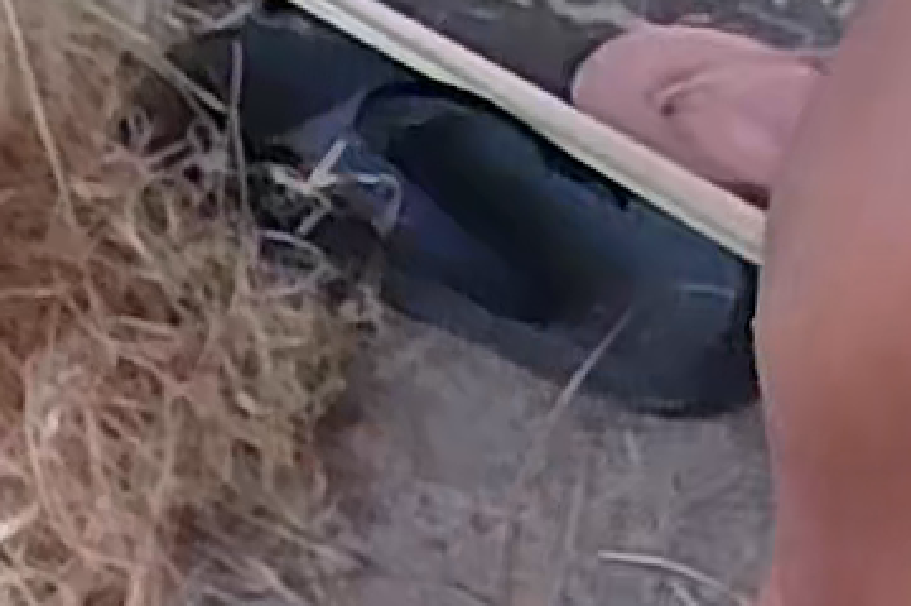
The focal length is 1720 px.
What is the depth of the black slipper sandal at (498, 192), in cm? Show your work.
Edge pixels: (175, 69), (754, 359)
Physical span ≈ 28.7 cm
Span in pixels = √((754 - 175)² + (359 - 69)²) = 648 px
Depth = focal length × physical span / span in pixels = 1720 × 28.7 / 648 = 76.2 cm
